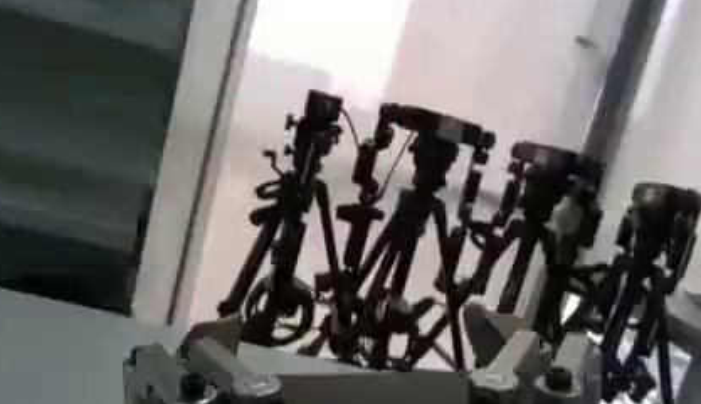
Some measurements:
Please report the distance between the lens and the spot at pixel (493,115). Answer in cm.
Its depth is about 164.3 centimetres.
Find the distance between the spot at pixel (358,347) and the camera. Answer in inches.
I'd say 48.1 inches.
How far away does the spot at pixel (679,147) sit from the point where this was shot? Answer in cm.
Roughly 168.1 centimetres from the viewpoint.
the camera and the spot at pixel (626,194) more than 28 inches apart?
yes
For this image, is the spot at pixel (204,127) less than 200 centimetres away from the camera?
yes
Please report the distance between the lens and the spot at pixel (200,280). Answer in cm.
It's about 150.8 centimetres away.
